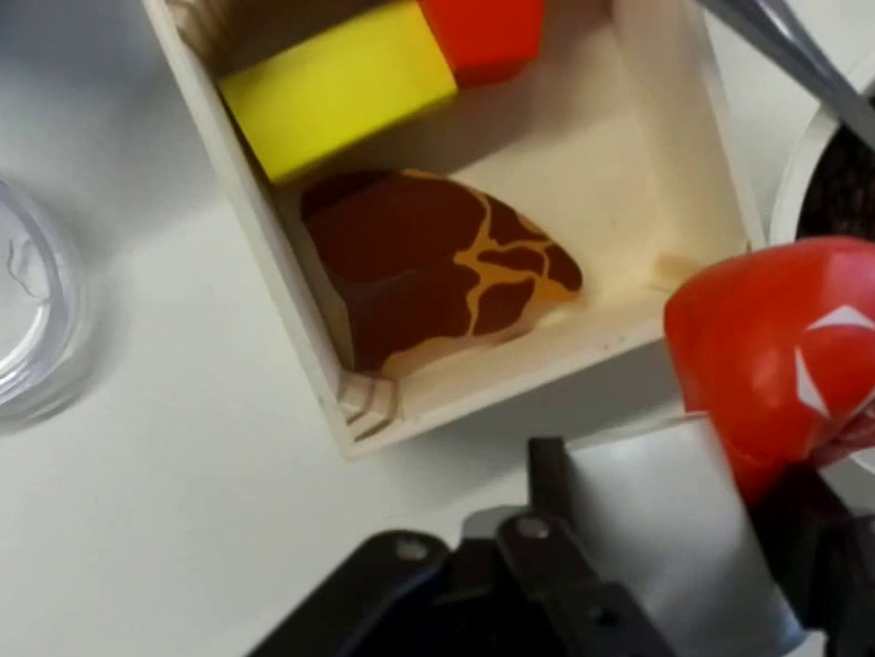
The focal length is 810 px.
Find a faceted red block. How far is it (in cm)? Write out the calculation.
Position in the image: (484, 39)
Edges: (438, 44), (540, 44)
Span in pixels = 540 - 438 = 102 px
Actual span ≈ 2.8 cm
Distance = focal length · actual span / span in pixels = 810 · 2.8 / 102 = 22.2 cm
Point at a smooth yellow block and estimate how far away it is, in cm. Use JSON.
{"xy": [339, 88], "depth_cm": 22.5}
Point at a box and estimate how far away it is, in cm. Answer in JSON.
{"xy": [526, 359], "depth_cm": 23.8}
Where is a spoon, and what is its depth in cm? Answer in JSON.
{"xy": [835, 97], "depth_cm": 22.2}
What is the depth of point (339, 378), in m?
0.24
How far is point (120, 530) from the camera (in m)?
0.28
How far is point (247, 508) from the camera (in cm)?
28.0
